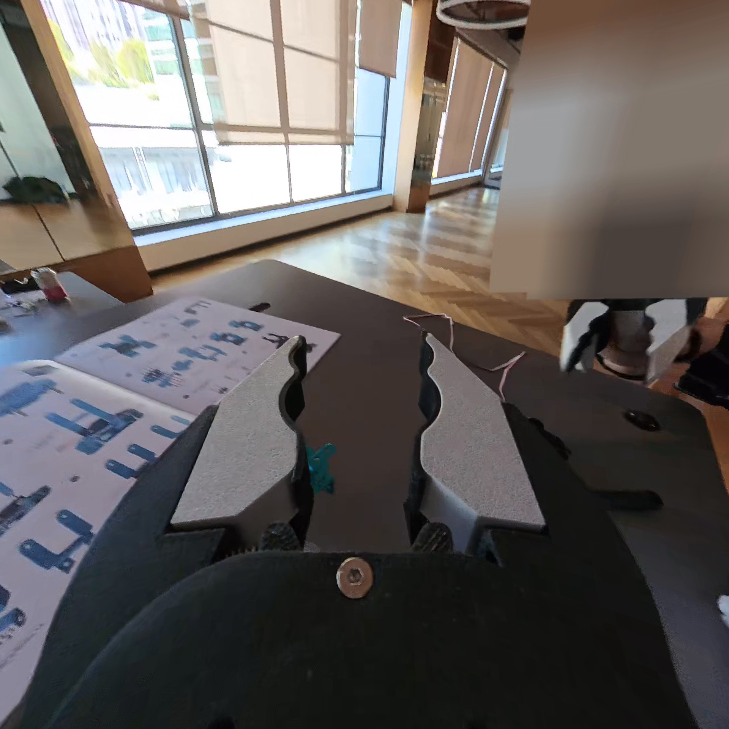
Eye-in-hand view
If I'm looking through this camera, how far away is pixel 262,305? Tell me briefly.
Answer:
The depth is 51 cm.
So how far away from us is pixel 31,326 in this picture? Tell me briefly.
Answer:
Approximately 111 cm.
How distant is pixel 157,104 from pixel 262,305? Tell me briefly.
Answer:
~361 cm
distance pixel 31,326 and pixel 276,141
Tell me briefly.
Answer:
approx 379 cm
is pixel 698,550 nearer to camera compared to pixel 223,84
True or false?
Answer:
True
